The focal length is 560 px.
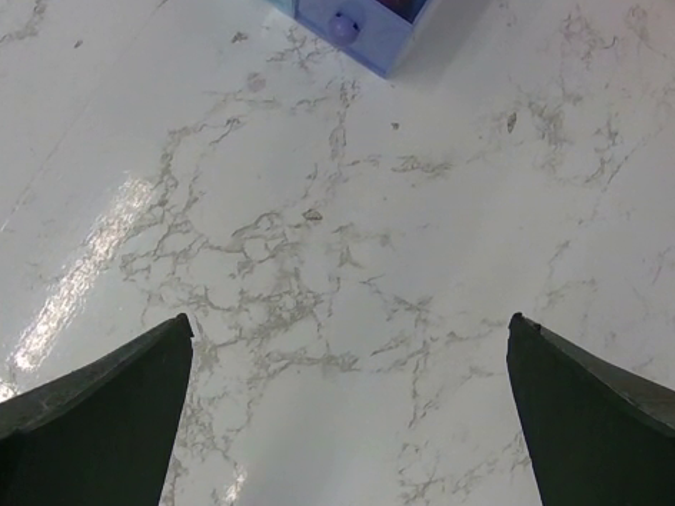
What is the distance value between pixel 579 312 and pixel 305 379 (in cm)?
19.1

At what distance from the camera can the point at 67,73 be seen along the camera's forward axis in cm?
36.3

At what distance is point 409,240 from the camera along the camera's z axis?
370 millimetres

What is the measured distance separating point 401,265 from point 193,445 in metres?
0.175

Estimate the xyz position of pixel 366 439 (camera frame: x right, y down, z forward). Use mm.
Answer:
(19, 121, 361)

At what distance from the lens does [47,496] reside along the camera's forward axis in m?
0.082

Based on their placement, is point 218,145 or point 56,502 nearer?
point 56,502

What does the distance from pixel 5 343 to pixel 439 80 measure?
12.89 inches

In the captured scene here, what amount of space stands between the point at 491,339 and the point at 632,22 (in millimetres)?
248

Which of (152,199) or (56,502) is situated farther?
(152,199)

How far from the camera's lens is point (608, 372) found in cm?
10.2

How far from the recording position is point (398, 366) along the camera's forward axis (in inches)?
14.36

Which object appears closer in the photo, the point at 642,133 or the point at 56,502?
the point at 56,502

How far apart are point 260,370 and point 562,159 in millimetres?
249

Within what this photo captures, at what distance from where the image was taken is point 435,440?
0.363 meters

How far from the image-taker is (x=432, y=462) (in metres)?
0.362

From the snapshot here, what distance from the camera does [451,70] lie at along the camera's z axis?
38.0cm

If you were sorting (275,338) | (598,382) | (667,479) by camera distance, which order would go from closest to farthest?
(667,479) < (598,382) < (275,338)

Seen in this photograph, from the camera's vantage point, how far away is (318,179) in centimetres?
36.9

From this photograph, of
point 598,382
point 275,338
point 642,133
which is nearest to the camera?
point 598,382

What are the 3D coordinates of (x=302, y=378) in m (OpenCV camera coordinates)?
(-0.022, 0.080, 0.361)

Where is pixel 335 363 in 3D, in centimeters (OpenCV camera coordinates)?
(-0.1, 7.2, 36.2)

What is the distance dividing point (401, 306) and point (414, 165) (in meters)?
0.095
